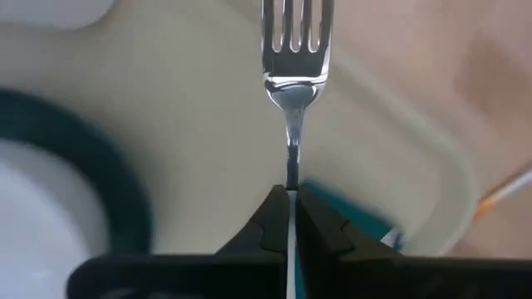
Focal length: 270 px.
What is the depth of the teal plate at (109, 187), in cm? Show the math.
Physical span ≈ 15.8 cm
Edges: (7, 90), (152, 237)
Span in pixels = √((152 − 7)² + (237 − 90)²) = 206 px
Depth = focal length × physical span / span in pixels = 270 × 15.8 / 206 = 20.7 cm
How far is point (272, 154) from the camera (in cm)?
22.7
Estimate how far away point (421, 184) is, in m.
0.244
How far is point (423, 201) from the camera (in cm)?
24.8
